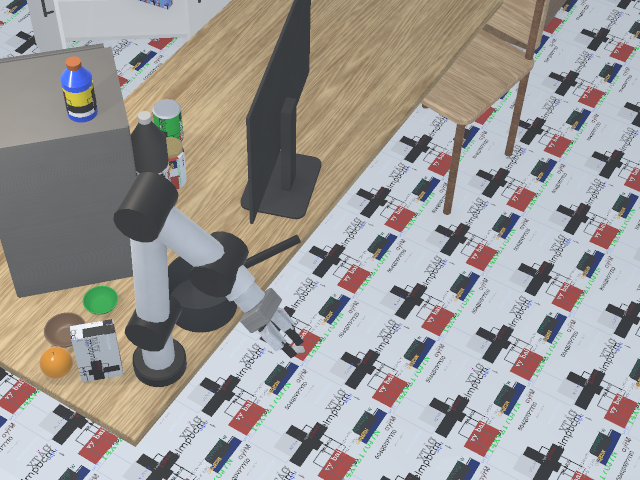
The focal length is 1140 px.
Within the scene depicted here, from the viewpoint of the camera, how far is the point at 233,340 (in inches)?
141.66

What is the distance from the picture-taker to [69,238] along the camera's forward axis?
2.57 m

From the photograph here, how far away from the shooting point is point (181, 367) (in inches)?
99.30

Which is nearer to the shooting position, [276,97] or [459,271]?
[276,97]

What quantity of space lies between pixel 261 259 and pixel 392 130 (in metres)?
0.64

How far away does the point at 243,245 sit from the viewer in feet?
7.53

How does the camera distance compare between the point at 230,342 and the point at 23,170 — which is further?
the point at 230,342

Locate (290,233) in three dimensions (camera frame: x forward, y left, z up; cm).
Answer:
(282.5, 7.3, 1.6)

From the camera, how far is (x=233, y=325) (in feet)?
8.72

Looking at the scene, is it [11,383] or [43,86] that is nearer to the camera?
[43,86]

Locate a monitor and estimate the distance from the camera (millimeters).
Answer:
[280, 127], 2744 millimeters

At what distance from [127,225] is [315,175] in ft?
2.96

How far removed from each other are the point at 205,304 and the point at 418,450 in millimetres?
1003

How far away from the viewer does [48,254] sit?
259.0 cm

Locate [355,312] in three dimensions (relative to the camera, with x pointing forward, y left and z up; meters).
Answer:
(3.680, -0.115, -0.235)

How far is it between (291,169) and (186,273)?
1.271ft

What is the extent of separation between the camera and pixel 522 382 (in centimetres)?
352.1

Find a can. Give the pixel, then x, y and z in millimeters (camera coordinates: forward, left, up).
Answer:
(168,118), at (2927, 390, 313)

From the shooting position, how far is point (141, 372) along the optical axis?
2509 millimetres
